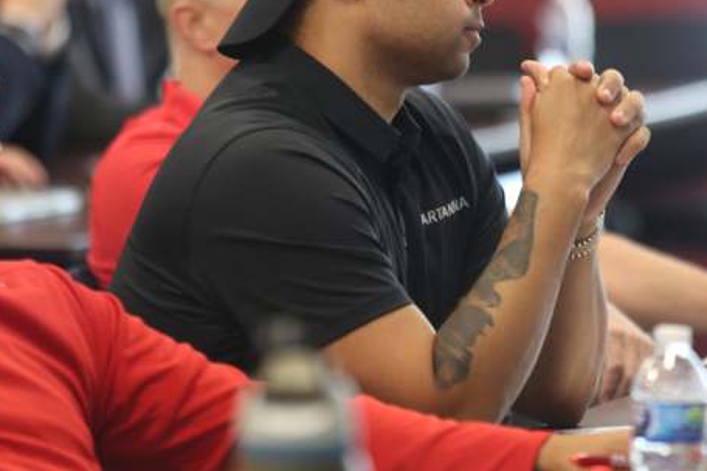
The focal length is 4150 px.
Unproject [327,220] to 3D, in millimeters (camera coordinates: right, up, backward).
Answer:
(-29, 17, -4708)

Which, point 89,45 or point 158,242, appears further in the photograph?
point 89,45

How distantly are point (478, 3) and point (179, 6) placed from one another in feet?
5.22

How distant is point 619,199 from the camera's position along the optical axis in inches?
535

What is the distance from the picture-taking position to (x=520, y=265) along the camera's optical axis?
4.79 m

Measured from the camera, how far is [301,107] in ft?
16.5

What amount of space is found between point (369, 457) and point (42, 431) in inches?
12.7

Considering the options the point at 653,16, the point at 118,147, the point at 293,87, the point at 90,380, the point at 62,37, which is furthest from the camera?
the point at 653,16

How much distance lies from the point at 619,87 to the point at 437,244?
17.1 inches

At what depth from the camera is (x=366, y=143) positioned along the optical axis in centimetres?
505

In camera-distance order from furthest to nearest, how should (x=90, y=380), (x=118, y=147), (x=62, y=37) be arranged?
(x=62, y=37) > (x=118, y=147) > (x=90, y=380)

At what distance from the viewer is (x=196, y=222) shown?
4804 millimetres

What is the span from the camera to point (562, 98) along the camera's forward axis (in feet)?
16.3

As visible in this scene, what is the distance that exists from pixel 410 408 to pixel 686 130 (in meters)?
8.82

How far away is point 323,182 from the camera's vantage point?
4754mm

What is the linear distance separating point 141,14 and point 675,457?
943 cm

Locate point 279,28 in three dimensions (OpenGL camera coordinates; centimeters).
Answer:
(-9, 26, -519)

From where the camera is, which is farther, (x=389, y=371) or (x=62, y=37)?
(x=62, y=37)

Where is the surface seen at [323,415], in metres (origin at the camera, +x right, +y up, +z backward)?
(-0.02, -0.11, -2.44)

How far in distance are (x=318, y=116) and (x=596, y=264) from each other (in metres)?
0.51

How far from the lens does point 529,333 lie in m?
4.73

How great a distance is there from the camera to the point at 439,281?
536 centimetres

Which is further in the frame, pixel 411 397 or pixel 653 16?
pixel 653 16
